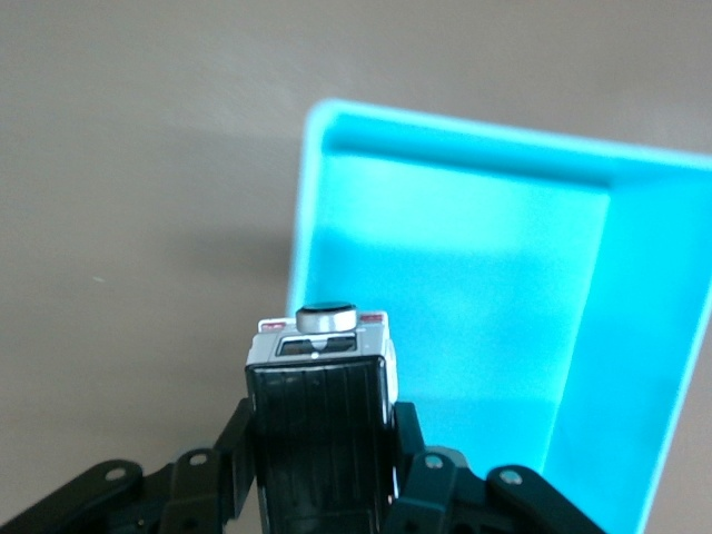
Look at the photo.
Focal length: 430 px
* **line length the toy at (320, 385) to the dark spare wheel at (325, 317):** 0.026m.
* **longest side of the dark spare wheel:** 0.021m.
